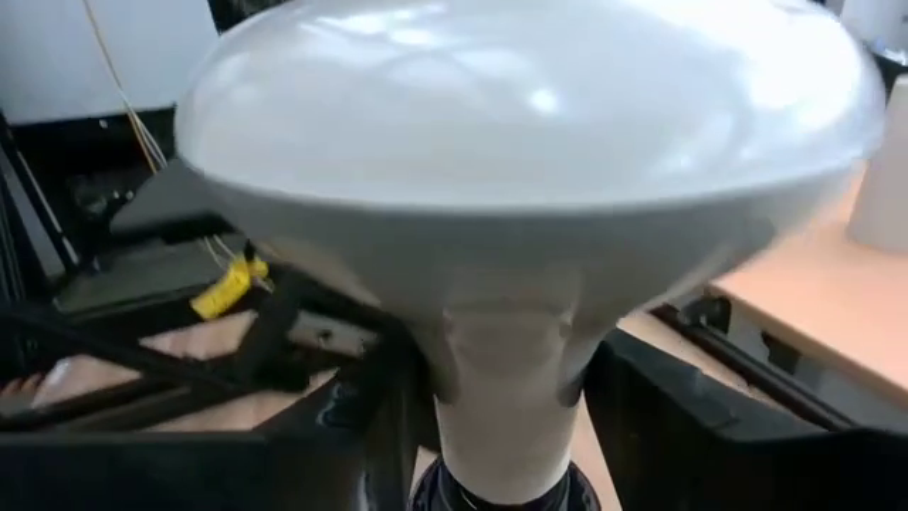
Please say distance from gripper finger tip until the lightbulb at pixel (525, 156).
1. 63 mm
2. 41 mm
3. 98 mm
1
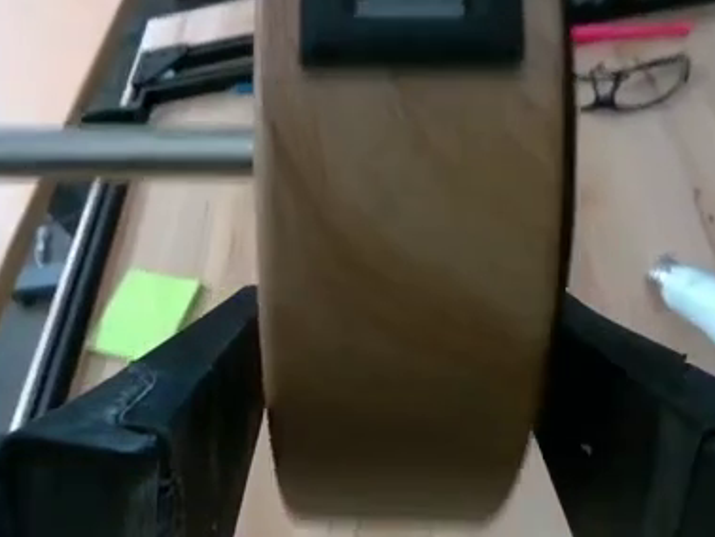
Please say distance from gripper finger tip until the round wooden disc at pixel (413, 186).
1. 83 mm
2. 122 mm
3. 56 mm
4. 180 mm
3
